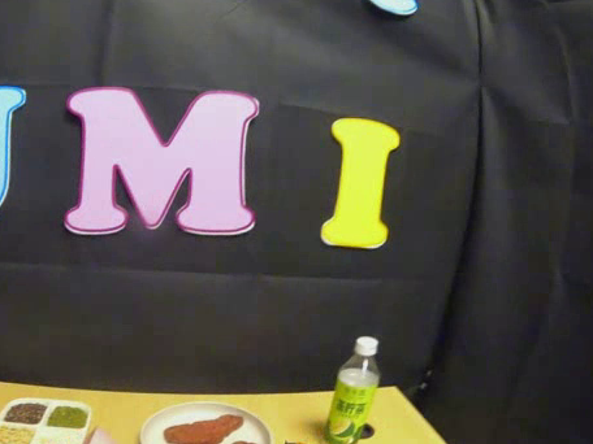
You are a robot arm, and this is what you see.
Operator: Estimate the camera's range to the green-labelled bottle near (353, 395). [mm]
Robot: 540 mm
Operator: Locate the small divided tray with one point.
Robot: (42, 425)
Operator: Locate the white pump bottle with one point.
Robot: not in this picture
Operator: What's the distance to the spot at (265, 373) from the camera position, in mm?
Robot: 821 mm
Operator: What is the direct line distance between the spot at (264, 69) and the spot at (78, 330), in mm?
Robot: 668 mm
